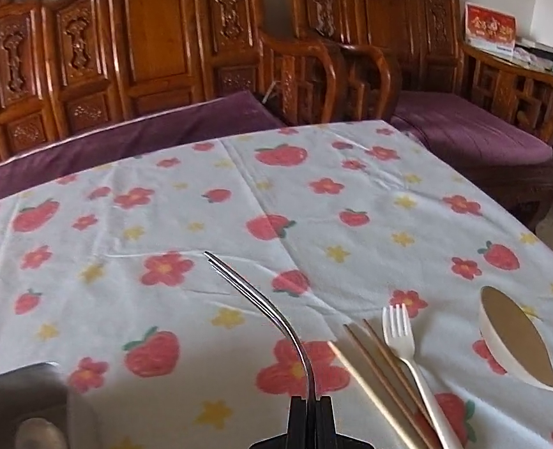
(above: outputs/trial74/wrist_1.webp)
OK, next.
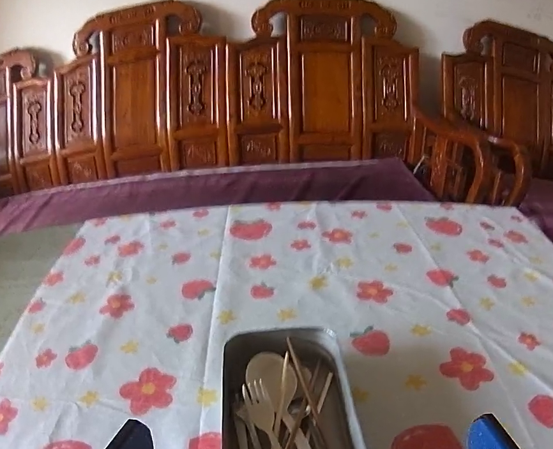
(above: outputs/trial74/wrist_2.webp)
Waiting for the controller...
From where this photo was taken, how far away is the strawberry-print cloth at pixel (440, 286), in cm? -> approx. 56.5cm
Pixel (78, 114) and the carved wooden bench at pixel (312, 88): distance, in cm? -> approx. 89.8cm
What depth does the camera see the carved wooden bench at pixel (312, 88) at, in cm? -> approx. 137.4cm
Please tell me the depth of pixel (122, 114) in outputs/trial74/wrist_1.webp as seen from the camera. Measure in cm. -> approx. 115.8cm
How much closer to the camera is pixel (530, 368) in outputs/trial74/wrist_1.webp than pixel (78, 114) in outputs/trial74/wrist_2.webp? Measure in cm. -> 123.9cm
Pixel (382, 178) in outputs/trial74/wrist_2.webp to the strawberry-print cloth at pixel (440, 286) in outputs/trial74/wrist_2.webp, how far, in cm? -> approx. 74.5cm
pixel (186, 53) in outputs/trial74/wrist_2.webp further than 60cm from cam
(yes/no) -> yes
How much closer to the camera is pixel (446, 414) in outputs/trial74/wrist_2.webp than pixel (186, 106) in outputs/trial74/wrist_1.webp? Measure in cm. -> 82.7cm
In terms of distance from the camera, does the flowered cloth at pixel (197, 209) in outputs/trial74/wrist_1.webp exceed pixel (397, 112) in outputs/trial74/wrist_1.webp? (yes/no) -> no
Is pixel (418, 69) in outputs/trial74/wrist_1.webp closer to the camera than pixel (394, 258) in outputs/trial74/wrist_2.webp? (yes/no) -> no
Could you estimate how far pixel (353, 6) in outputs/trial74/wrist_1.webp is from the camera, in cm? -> approx. 123.5cm
